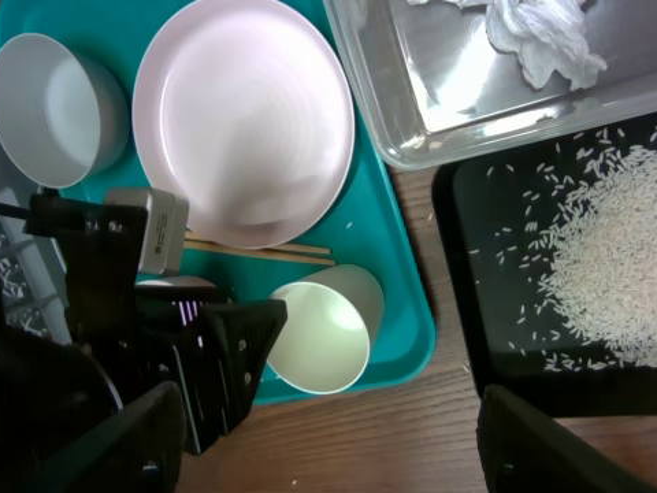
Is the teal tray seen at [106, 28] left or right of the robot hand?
left

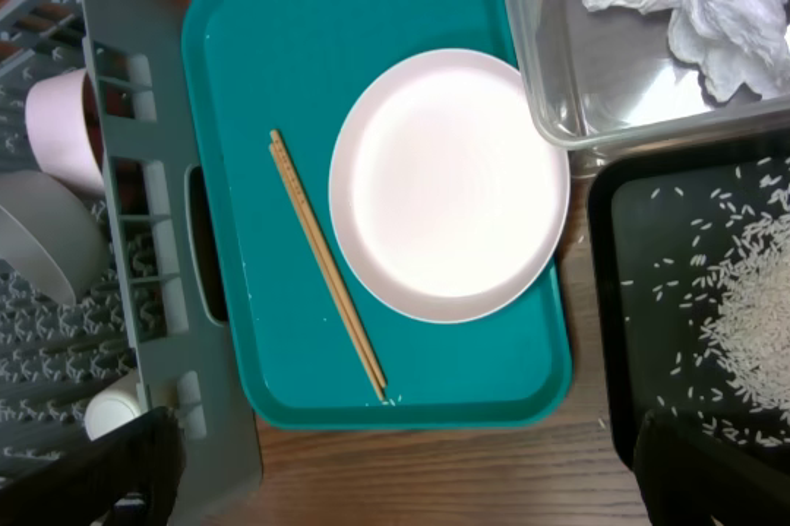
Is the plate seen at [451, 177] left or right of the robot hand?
right

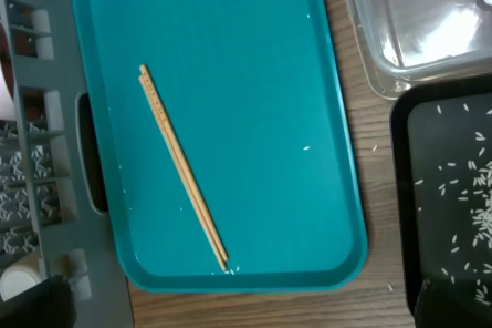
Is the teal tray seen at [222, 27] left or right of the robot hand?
left

